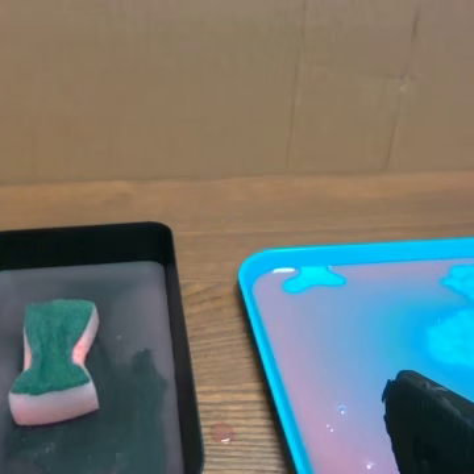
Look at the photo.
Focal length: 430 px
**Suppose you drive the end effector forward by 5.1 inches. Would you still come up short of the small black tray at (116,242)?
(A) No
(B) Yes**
(B)

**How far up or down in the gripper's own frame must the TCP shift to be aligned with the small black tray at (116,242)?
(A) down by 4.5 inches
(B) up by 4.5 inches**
(A)

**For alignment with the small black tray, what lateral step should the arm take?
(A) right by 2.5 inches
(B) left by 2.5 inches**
(B)

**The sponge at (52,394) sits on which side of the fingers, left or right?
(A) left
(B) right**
(A)

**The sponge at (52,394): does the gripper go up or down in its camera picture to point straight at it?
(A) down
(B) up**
(A)

